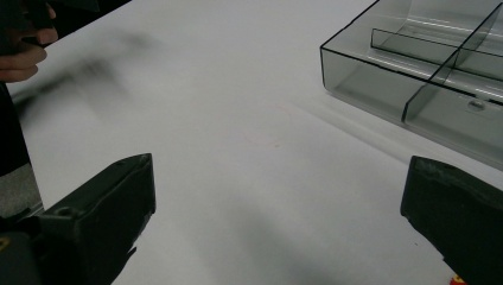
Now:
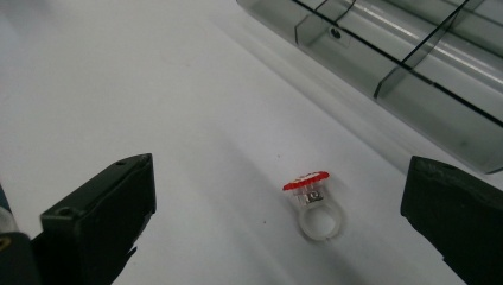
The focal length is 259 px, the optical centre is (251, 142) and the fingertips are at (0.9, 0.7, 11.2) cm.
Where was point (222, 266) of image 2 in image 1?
out of view
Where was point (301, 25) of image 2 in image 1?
[414, 98]
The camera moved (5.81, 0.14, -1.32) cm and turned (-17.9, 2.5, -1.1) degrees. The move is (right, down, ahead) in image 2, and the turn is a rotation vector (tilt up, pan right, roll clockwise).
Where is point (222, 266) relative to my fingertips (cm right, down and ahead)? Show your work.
Match in image 1: out of view, so can't triangulate
Depth: about 13.6 cm
Right of the camera = (x - centre x) * depth / focal length = (222 - 251) * 13.6 / 259 = -1.5 cm
Down from the camera = (y - centre y) * depth / focal length = (266 - 142) * 13.6 / 259 = 6.5 cm
Offset = (right, down, depth) - fingertips = (-1.5, 6.5, 13.6) - (0.9, 0.7, 11.2) = (-2.4, 5.8, 2.4) cm
Between the fingers? no
